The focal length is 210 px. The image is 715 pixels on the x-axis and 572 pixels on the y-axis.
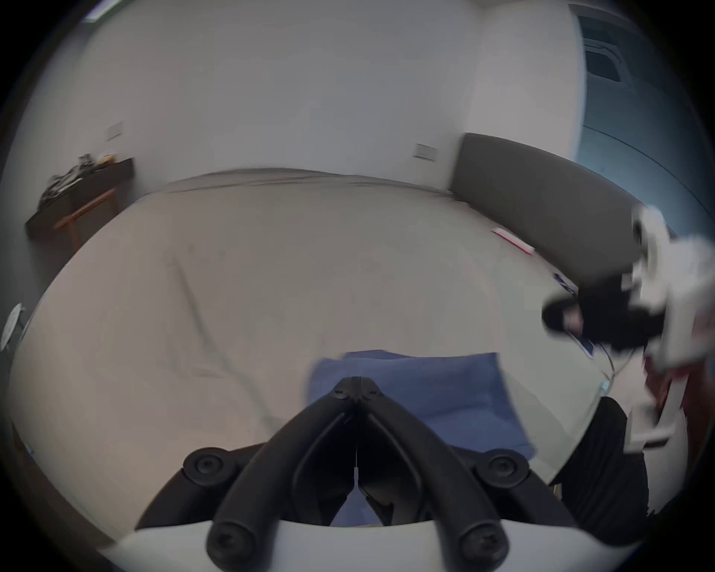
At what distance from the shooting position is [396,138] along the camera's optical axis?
44.79 inches

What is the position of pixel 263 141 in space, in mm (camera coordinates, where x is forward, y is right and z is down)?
(960, -549, -843)

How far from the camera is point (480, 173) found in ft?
3.539

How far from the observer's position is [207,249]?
0.389m

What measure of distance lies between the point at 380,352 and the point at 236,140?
134.6 centimetres

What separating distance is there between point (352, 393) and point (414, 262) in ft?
1.372

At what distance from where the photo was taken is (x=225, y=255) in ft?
1.252

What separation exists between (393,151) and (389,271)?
45.70 inches

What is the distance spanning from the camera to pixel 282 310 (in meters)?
0.299

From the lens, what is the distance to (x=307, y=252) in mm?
431

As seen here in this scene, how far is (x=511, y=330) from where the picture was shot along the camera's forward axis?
34.1 cm

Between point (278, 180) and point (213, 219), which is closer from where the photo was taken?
point (213, 219)

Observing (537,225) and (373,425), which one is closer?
(373,425)

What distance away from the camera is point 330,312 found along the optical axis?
31.3 centimetres

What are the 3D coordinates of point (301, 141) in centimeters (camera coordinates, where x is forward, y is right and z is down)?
(102.7, -33.1, -85.3)

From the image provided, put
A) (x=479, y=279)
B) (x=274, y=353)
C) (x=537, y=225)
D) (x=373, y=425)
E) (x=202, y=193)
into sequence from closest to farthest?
(x=373, y=425) < (x=274, y=353) < (x=479, y=279) < (x=202, y=193) < (x=537, y=225)

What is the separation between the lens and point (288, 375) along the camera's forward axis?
0.733ft

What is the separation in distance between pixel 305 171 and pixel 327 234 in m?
0.879

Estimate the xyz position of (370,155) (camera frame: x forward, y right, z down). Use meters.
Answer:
(1.182, 0.083, -0.838)

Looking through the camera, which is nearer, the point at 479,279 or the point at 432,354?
the point at 432,354

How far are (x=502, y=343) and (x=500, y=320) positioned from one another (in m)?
0.064

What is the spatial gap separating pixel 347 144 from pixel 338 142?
2.15 inches

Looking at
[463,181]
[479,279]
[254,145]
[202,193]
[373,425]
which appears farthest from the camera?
[463,181]
